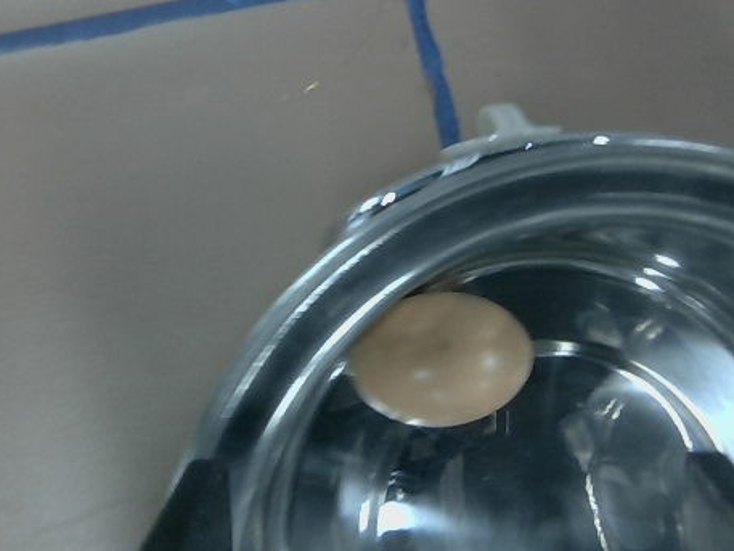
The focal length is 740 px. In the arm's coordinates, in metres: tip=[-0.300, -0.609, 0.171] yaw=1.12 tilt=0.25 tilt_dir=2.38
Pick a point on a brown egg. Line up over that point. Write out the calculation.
Brown egg: pixel (447, 357)
Spot straight below the gripper: (408, 411)
Gap right in the picture ≈ 0.013 m
Gap up in the picture ≈ 0.019 m
Picture right, in the arm's axes = (cos(yaw), sin(yaw)) = (cos(1.12), sin(1.12)) = (0.436, 0.900)
Picture up, in the arm's axes = (-sin(yaw), cos(yaw)) = (-0.900, 0.436)
Move = gap right · picture right + gap up · picture up = 0.013 · (0.436, 0.900) + 0.019 · (-0.900, 0.436) = (-0.011, 0.020) m
New position = tip + move = (-0.300, -0.609) + (-0.011, 0.020) = (-0.311, -0.589) m
Length of the move = √((-0.011)² + 0.020²) = 0.023 m
Lined up already (within 0.02 m)? 0.023 ≥ 0.02, so no
